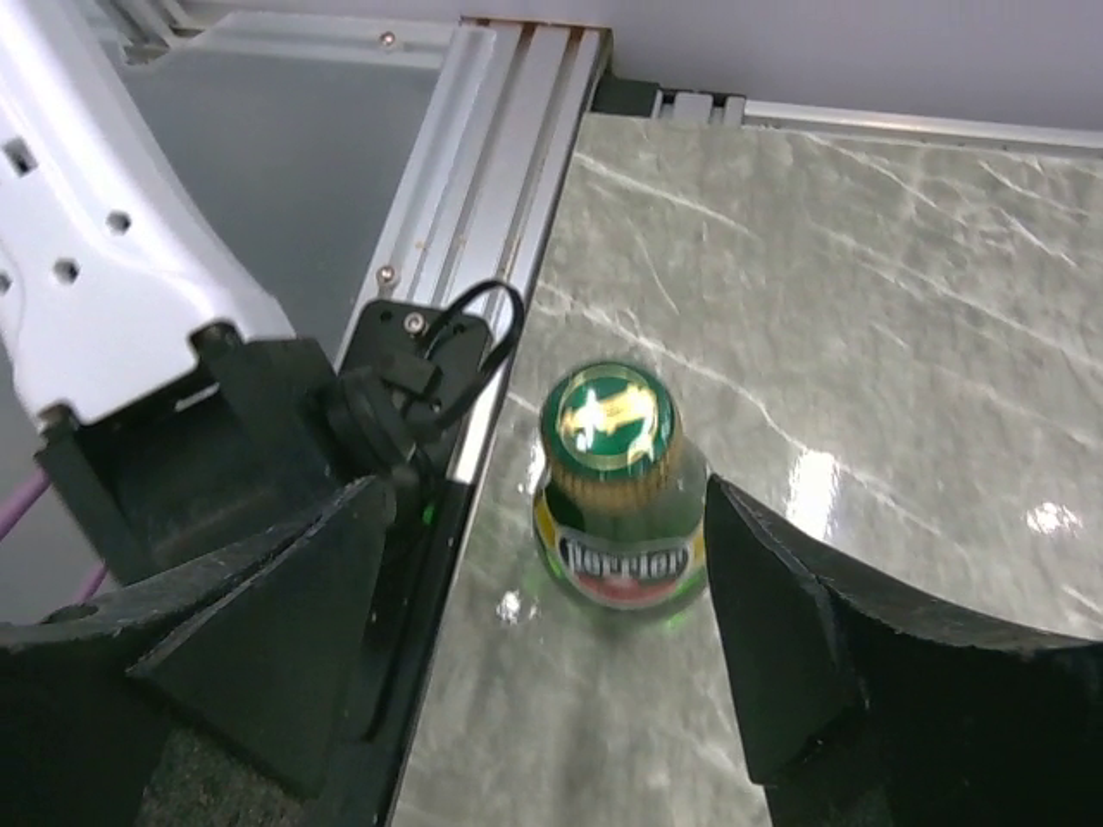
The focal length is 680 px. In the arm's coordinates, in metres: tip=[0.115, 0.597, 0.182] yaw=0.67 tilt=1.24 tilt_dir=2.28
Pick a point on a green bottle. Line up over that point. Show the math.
Green bottle: at (617, 503)
Spot straight below the gripper: (556, 517)
Gap right in the image ≈ 0.017 m
Gap up in the image ≈ -0.006 m, after correcting for the viewing angle (in raw pixels, the point is above the landing spot)
Image right, in the arm's axes = (cos(yaw), sin(yaw)) = (cos(0.67), sin(0.67)) = (0.784, 0.621)
Image up, in the arm's axes = (-sin(yaw), cos(yaw)) = (-0.621, 0.784)
Move = gap right × image right + gap up × image up = 0.017 × (0.784, 0.621) + (-0.006) × (-0.621, 0.784) = (0.017, 0.006) m
Goal = tip + move = (0.115, 0.597) + (0.017, 0.006) = (0.132, 0.603) m
Distance to move = √(0.017² + 0.006²) = 0.018 m
Lined up already (within 0.02 m)? 0.018 < 0.02, so yes
